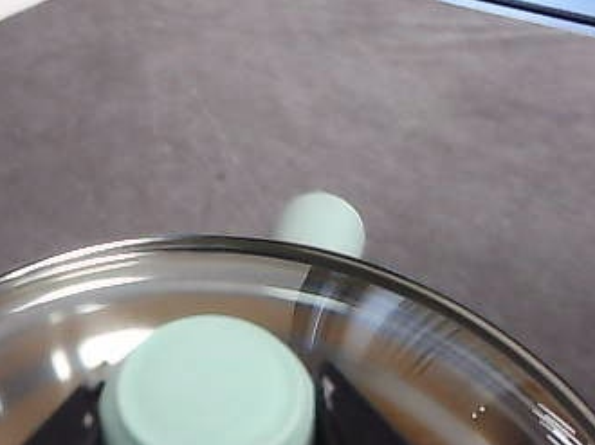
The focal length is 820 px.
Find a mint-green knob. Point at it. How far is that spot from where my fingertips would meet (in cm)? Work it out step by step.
Where the fingertips would meet: pixel (216, 397), depth: about 12.3 cm
Mint-green knob: pixel (206, 411), depth: about 10.8 cm
Ahead = object depth - fingertip depth = 10.8 - 12.3 = -1.5 cm
Right of the fingertips: about -0.1 cm
Down from the fingertips: about -0.2 cm
Distance = sqrt(ahead^2 + right^2 + down^2) = sqrt((-1.5)^2 + (-0.1)^2 + (-0.2)^2) = 1.5 cm
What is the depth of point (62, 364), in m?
0.18
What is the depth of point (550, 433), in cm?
16.1
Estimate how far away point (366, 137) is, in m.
0.57
